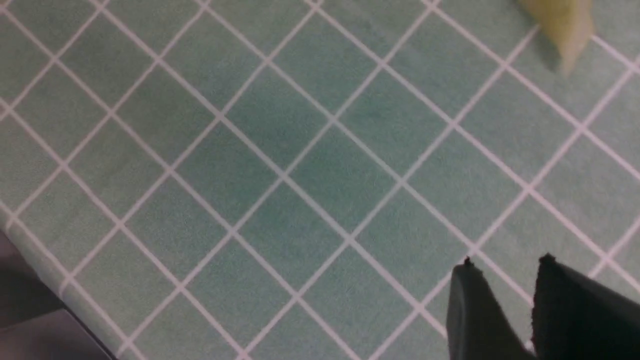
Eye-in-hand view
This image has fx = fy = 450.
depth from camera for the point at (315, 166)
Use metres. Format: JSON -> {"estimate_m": 0.247}
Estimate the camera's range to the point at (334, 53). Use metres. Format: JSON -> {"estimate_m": 0.253}
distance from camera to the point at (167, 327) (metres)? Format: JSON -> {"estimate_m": 0.247}
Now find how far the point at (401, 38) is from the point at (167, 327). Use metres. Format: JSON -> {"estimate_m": 0.203}
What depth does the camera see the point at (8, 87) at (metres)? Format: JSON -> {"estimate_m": 0.270}
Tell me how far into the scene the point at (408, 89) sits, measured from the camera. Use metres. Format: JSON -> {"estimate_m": 0.246}
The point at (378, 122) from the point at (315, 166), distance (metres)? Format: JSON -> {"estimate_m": 0.042}
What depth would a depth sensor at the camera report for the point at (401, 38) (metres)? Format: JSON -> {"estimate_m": 0.250}
